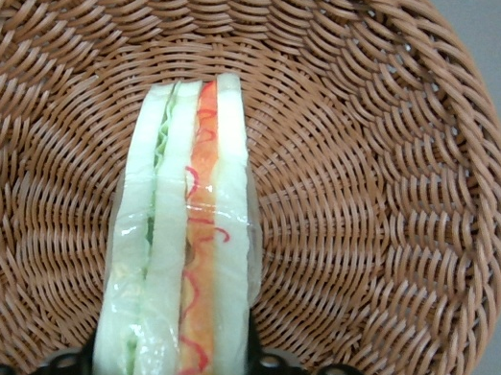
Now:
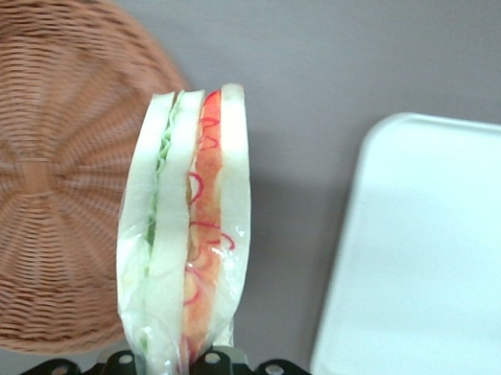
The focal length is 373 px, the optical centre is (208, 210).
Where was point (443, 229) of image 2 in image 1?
out of view
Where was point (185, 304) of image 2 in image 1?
moved
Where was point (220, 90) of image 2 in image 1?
moved
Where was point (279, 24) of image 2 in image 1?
out of view
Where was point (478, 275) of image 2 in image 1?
out of view
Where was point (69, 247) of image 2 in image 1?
hidden
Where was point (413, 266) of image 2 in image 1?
out of view
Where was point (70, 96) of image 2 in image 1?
[289, 150]
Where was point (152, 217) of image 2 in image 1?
moved
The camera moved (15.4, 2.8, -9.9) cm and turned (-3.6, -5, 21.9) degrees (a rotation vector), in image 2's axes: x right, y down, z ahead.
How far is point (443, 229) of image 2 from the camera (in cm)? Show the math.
Same point in image 1: out of view, so can't triangulate
Depth by eye ≈ 31.7 cm
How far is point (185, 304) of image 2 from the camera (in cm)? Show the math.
Same point in image 1: it moved, so can't triangulate
Depth by eye ≈ 12.7 cm
